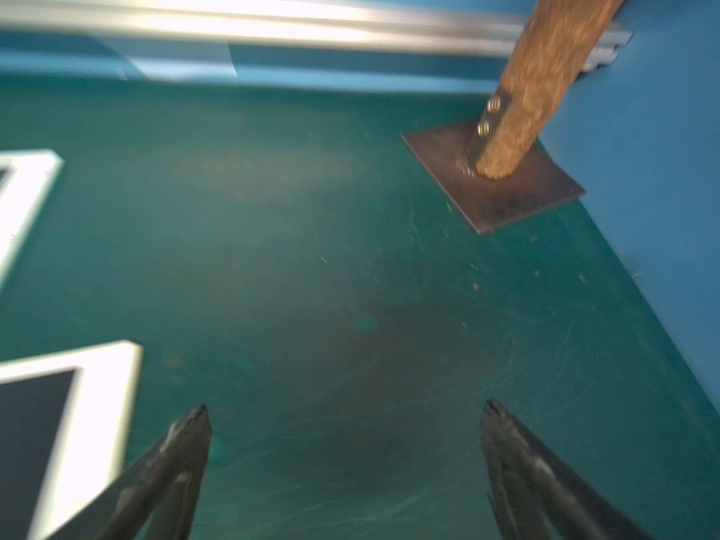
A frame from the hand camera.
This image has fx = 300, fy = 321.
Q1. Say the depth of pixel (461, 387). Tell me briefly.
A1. 21.5 centimeters or so.

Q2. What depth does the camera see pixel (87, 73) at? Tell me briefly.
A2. 34.2 centimeters.

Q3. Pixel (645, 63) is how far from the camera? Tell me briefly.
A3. Approximately 28.3 centimeters.

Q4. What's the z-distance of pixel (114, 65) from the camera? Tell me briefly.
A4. 33.8 centimeters from the camera.

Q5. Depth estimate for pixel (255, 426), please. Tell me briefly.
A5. Estimated at 18.2 centimeters.

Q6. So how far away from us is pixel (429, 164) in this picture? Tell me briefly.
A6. 33.4 centimeters.

